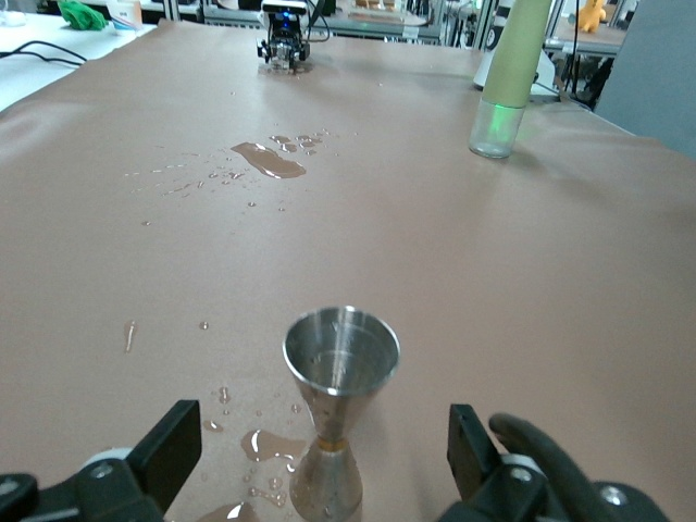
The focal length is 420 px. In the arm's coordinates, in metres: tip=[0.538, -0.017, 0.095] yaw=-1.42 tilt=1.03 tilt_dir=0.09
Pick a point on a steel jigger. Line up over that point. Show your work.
Steel jigger: at (336, 407)
Going straight down, the gripper lands at: (324, 424)
Offset right in the image ≈ 0.004 m
Offset up in the image ≈ 0.004 m
Image right, in the arm's axes = (cos(yaw), sin(yaw)) = (cos(-1.42), sin(-1.42)) = (0.150, -0.989)
Image up, in the arm's axes = (-sin(yaw), cos(yaw)) = (0.989, 0.150)
Move = offset right × image right + offset up × image up = 0.004 × (0.150, -0.989) + 0.004 × (0.989, 0.150) = (0.005, -0.003) m
Target = tip + move = (0.538, -0.017) + (0.005, -0.003) = (0.543, -0.020) m
Distance to move = √(0.005² + (-0.003)²) = 0.006 m
Lined up before moving (within 0.02 m)? 0.006 < 0.02, so yes
